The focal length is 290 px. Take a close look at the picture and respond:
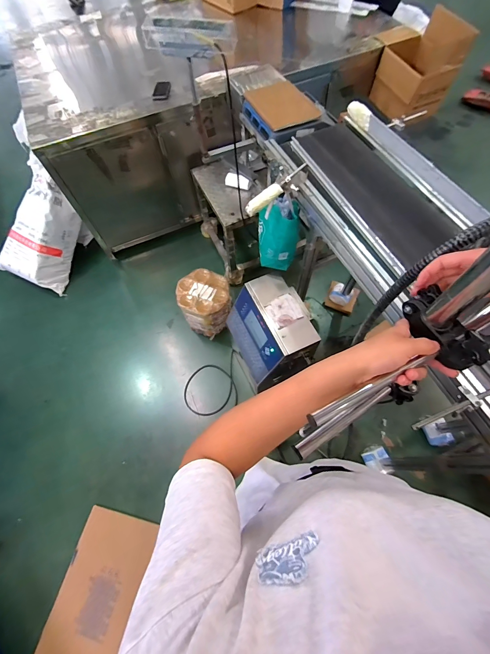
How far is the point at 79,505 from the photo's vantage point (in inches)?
53.88

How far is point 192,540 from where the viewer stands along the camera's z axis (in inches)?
9.78

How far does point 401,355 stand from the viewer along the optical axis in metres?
0.318

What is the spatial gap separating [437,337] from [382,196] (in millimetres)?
833

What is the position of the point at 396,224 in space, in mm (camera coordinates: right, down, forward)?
(512, -346, 966)

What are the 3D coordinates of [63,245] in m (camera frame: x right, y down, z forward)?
(-1.163, -0.523, 1.839)

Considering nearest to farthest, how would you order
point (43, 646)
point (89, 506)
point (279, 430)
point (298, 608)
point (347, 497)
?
point (298, 608) → point (347, 497) → point (279, 430) → point (43, 646) → point (89, 506)

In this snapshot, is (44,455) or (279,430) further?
(44,455)

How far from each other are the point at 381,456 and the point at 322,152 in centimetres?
131.8

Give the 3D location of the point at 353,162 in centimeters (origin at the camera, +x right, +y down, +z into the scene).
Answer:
(40.6, -61.5, 107.0)

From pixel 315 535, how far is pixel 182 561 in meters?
0.112

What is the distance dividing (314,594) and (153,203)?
2034 millimetres

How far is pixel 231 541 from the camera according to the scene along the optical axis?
258 millimetres

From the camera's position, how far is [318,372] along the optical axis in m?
0.342

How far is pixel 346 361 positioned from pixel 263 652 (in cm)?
24.7

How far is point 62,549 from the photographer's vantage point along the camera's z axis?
127.6 centimetres

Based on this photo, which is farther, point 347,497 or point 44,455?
point 44,455

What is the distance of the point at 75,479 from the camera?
142.1 cm

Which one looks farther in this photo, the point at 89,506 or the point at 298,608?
the point at 89,506

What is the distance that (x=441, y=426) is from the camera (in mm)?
1382

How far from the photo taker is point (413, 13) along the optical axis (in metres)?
1.775

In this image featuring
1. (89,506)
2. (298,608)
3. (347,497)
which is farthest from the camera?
(89,506)

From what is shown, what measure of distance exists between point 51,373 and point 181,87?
1.736m
